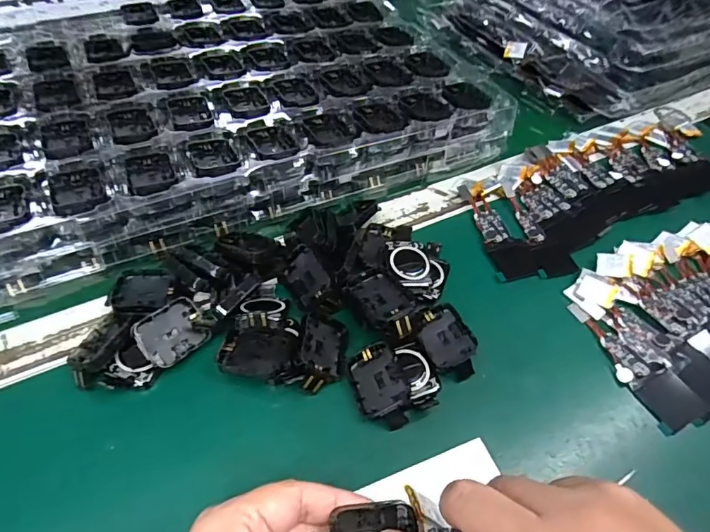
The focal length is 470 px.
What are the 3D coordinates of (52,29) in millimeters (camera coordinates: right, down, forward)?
(-300, -234, 469)

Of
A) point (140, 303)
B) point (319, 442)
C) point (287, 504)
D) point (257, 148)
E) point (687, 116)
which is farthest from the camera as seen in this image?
point (687, 116)

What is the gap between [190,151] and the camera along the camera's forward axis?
353mm

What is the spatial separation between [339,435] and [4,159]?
304 mm

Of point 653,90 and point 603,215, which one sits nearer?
point 603,215

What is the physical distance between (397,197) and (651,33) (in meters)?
0.30

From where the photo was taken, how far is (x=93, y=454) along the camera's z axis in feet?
0.86

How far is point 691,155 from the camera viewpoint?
0.47 m

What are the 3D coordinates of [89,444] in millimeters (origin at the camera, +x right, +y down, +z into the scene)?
(-150, 101, 267)

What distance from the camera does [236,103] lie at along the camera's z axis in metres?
0.40

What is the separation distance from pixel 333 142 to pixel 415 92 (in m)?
0.11

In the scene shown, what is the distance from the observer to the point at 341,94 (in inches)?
16.47

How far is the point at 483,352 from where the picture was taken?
31.7 cm

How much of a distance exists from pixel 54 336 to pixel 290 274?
0.506 ft

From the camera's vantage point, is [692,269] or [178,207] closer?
[178,207]

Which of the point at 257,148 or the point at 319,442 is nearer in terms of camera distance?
the point at 319,442

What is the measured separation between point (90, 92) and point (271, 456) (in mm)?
333

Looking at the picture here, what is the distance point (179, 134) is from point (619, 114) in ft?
1.46

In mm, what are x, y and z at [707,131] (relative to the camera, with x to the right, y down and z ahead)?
(380, -145, 508)

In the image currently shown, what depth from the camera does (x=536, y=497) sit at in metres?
0.18

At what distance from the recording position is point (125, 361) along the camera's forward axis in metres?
0.28

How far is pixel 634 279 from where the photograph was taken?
361 mm

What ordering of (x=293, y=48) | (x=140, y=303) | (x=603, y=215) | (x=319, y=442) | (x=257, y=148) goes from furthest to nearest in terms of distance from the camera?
1. (x=293, y=48)
2. (x=603, y=215)
3. (x=257, y=148)
4. (x=140, y=303)
5. (x=319, y=442)
